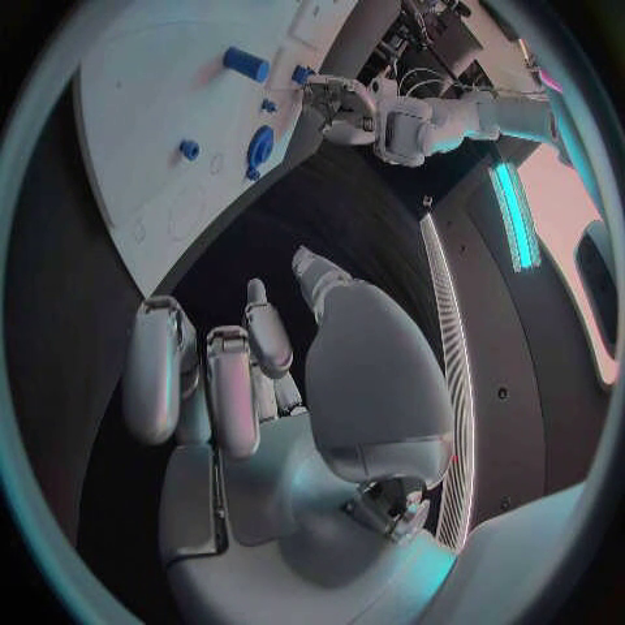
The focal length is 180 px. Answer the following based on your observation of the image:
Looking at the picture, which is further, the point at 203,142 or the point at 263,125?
the point at 263,125

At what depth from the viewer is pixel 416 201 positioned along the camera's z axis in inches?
80.23

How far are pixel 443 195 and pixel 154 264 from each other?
3124 millimetres

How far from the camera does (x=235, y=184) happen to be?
0.809ft

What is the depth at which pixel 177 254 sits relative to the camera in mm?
198

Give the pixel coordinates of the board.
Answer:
[117,145]

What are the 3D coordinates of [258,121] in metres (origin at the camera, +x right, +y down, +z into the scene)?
(-0.071, -0.222, 0.190)

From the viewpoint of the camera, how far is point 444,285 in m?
1.42

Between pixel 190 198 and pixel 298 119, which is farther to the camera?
pixel 298 119

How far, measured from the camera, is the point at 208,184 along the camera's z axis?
183 mm

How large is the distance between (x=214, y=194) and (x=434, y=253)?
224.7cm

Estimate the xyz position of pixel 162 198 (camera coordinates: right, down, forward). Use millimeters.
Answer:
(-141, -89, 121)

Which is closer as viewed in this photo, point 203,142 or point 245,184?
point 203,142

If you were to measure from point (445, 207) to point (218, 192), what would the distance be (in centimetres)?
279.4

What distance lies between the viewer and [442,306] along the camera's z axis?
53.26 inches

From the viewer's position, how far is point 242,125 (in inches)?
6.60

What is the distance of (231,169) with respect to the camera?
8.30 inches

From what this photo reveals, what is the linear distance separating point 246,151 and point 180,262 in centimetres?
17.1
